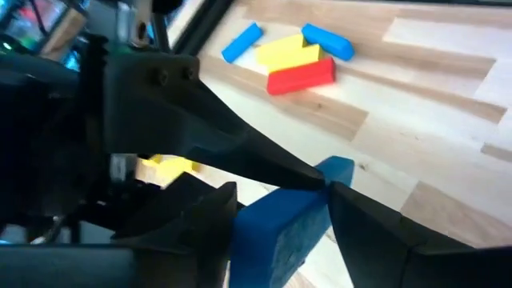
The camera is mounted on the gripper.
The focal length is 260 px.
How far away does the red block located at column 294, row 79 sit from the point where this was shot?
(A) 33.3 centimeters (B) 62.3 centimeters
(A)
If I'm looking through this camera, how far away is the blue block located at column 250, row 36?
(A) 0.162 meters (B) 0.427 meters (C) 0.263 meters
(B)
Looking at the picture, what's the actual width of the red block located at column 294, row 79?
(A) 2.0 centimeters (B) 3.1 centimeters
(B)
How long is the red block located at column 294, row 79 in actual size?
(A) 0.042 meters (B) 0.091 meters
(B)
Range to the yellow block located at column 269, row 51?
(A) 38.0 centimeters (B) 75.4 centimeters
(A)
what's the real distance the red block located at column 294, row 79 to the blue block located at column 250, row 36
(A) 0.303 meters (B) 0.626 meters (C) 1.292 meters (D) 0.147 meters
(D)
